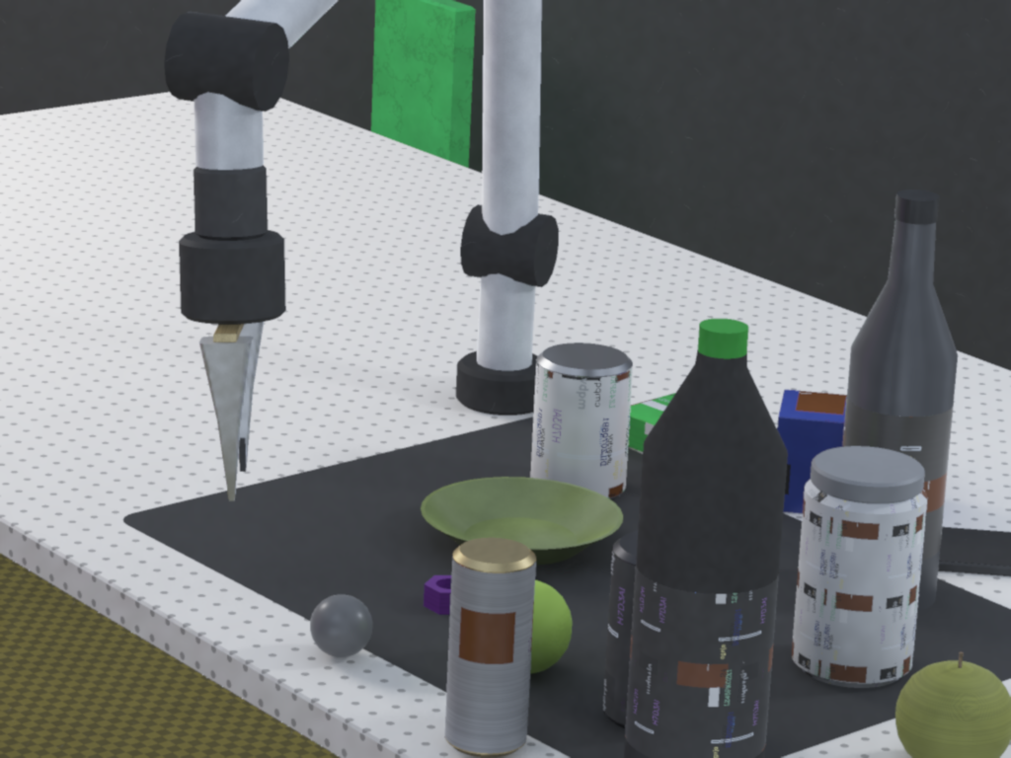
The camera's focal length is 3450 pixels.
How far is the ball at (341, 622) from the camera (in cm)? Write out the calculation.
Real size ≈ 4.2 cm
Edges: (341, 594), (341, 656)
Size in pixels = 656 - 594 = 62 px
Distance from the camera = focal length · real size / size in pixels = 3450 · 4.2 / 62 = 233.7 cm
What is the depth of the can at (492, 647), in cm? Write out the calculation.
Real size ≈ 5.2 cm
Edges: (448, 645), (530, 649)
Size in pixels = √((530 - 448)² + (649 - 645)²) = 82 px
Distance from the camera = focal length · real size / size in pixels = 3450 · 5.2 / 82 = 218.8 cm
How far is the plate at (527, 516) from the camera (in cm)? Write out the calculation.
Real size ≈ 13.9 cm
Edges: (430, 493), (605, 536)
Size in pixels = √((605 - 430)² + (536 - 493)²) = 180 px
Distance from the camera = focal length · real size / size in pixels = 3450 · 13.9 / 180 = 266.4 cm
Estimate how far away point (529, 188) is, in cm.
280.0
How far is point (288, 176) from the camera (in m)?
3.522
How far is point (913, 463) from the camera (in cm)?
234.0
